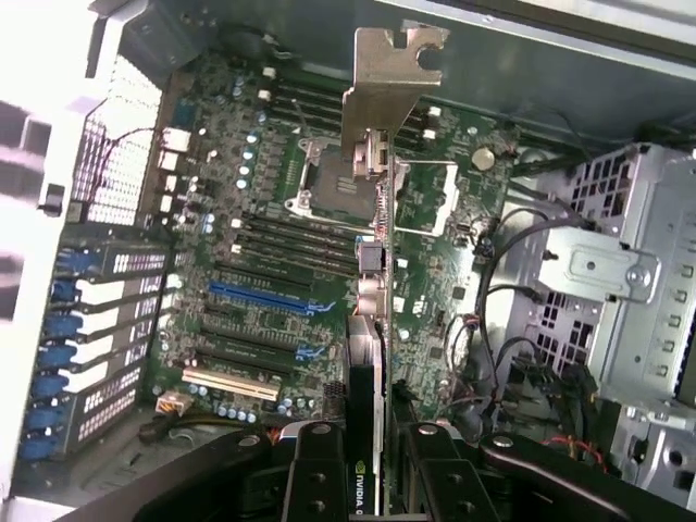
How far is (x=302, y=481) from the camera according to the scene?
0.265 feet

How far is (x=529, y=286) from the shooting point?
407 mm

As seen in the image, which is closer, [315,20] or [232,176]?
[315,20]

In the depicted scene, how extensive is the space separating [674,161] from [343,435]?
28.4cm

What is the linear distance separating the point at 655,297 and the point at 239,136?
36.1 cm

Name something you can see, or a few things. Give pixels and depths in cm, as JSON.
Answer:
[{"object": "gpu", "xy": [375, 325], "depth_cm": 14.8}, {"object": "bracket", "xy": [386, 81], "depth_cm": 11.4}, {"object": "motherboard", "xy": [272, 208], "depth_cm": 38.7}, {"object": "drive cage", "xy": [609, 282], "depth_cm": 31.3}]

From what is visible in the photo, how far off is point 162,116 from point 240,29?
96 millimetres

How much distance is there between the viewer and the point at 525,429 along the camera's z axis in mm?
323

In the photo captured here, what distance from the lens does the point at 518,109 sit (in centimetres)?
36.1

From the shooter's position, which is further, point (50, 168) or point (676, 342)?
point (676, 342)

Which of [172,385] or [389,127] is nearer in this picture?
[389,127]

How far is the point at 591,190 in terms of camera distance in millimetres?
369

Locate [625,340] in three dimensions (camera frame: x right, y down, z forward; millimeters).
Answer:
(208, 56, 316)

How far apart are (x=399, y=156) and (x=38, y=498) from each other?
356 millimetres

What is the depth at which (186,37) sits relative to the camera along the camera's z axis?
309 millimetres

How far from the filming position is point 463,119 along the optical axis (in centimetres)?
38.7

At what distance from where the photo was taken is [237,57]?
1.236 ft

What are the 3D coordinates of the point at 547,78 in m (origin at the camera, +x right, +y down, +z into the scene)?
(0.138, -0.129, 0.291)
